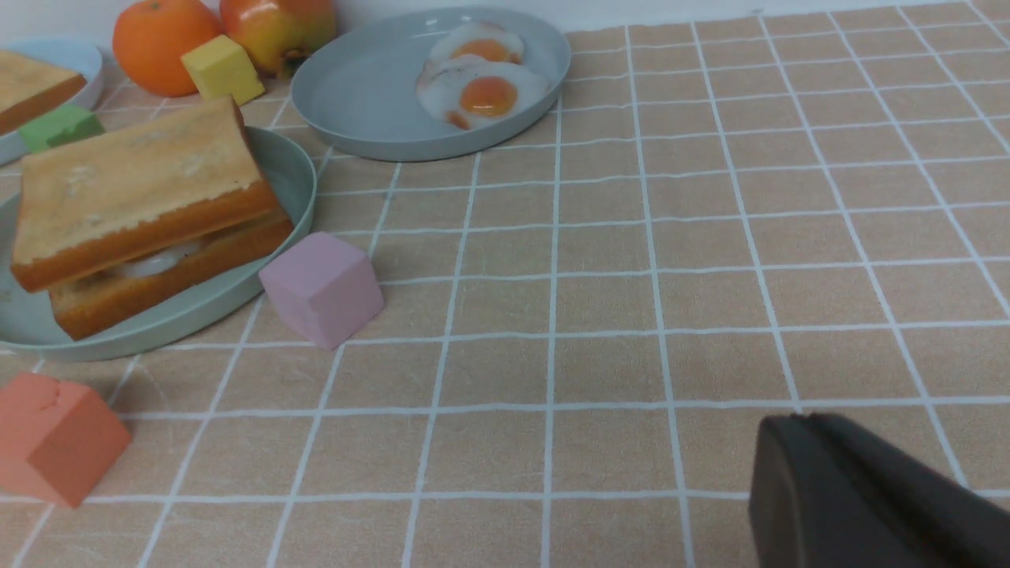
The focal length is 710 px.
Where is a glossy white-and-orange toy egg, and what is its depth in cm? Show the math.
Location: (475, 91)
Edges: (423, 107), (532, 71)
Size in the image = sqrt((532 - 423)^2 + (107 - 71)^2) = 115 px
Actual size ≈ 7.6 cm
Depth = focal length * actual size / size in the image = 710 * 7.6 / 115 = 46.9 cm
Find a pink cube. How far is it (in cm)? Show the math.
Location: (320, 282)
Edges: (292, 247), (358, 331)
Size in the image = sqrt((358 - 292)^2 + (331 - 247)^2) = 107 px
Actual size ≈ 4.8 cm
Depth = focal length * actual size / size in the image = 710 * 4.8 / 107 = 31.9 cm
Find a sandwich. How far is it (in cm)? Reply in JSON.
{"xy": [148, 214], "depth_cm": 33.4}
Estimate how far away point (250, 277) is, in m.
0.34
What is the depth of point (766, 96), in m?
0.44
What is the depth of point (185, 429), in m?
0.30
